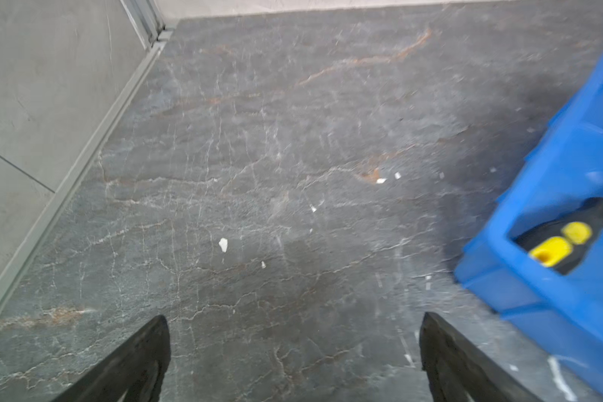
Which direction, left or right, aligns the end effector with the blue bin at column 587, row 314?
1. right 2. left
1
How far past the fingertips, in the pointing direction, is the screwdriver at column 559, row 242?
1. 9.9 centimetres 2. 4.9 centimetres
2
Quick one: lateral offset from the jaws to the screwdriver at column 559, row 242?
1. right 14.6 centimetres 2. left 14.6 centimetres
1
